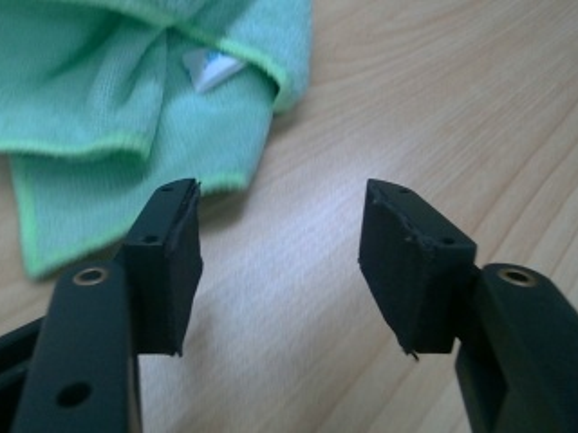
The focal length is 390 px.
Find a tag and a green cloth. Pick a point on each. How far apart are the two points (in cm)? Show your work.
Tag: at (212, 67), depth ≈ 16.2 cm
Green cloth: at (40, 80), depth ≈ 15.3 cm
Difference in the image plane ≈ 6.7 cm
Depth difference = 16.2 - 15.3 = 0.9 cm
Total distance = sqrt(difference in the image plane^2 + depth difference^2) = sqrt(6.7^2 + 0.9^2) = 6.8 cm
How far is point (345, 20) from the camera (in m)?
0.218
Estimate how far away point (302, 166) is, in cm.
16.6
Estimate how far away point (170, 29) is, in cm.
16.5
